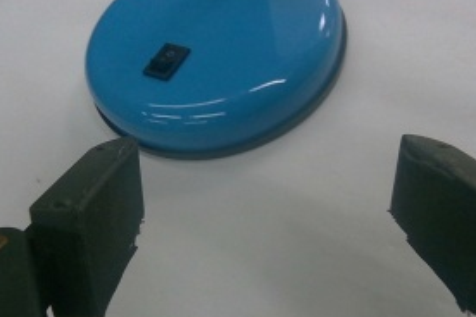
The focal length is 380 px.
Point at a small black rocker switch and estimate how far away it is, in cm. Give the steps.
Location: (166, 59)
Edge pixels: (153, 77), (180, 45)
Span in pixels = sqrt((180 - 153)^2 + (77 - 45)^2) = 42 px
Real span: about 2.1 cm
Distance from the camera = focal length * real span / span in pixels = 380 * 2.1 / 42 = 19.0 cm
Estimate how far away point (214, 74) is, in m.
0.171
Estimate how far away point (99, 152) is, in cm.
9.1
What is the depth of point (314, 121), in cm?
17.6
